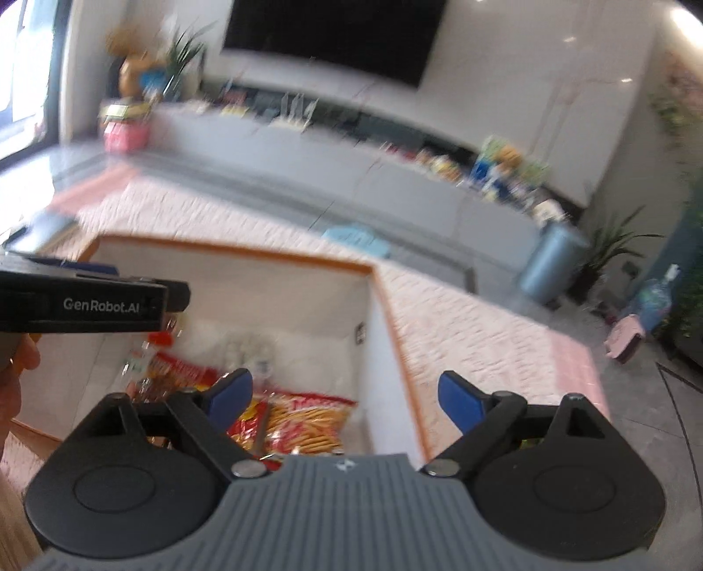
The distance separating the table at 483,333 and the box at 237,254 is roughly 15.1 in.
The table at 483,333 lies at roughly 19.2 in from the camera.
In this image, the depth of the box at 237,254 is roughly 11.7 in.
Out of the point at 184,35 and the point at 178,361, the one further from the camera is the point at 184,35.
